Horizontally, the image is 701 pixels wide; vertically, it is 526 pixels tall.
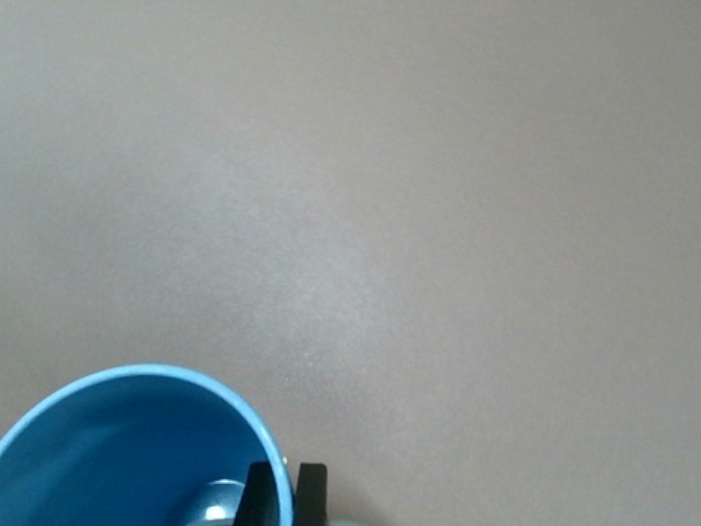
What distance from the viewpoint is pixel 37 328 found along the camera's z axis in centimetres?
27.0

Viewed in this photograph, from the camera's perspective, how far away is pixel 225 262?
0.881 ft

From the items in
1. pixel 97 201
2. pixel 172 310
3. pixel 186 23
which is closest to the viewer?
pixel 172 310

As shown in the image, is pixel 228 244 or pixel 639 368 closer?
pixel 639 368

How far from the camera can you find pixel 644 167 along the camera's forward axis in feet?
0.847

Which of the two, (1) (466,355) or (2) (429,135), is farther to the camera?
(2) (429,135)

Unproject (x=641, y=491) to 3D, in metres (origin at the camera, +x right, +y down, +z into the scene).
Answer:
(0.109, 0.086, 0.218)

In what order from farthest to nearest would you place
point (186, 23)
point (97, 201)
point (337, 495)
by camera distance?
point (186, 23)
point (97, 201)
point (337, 495)

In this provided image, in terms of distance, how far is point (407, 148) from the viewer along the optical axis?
275 millimetres

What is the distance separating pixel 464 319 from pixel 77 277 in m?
0.182

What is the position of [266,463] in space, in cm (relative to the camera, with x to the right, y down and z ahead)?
(-2.3, 5.5, 15.8)

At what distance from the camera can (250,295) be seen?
0.262 metres

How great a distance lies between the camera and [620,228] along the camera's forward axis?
251 millimetres

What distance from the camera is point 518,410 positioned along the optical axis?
0.232 metres

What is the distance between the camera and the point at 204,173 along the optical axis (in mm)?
285

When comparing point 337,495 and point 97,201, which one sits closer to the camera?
point 337,495

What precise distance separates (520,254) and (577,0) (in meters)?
0.130

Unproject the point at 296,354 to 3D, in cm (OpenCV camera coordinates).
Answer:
(-2.3, 4.0, 25.1)

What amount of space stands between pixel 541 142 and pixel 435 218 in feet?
0.191

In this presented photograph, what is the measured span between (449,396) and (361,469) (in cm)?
4.6

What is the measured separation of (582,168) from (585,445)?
11.7cm

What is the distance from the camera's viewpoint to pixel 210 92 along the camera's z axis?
29.8cm

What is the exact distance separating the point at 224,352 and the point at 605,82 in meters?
0.209
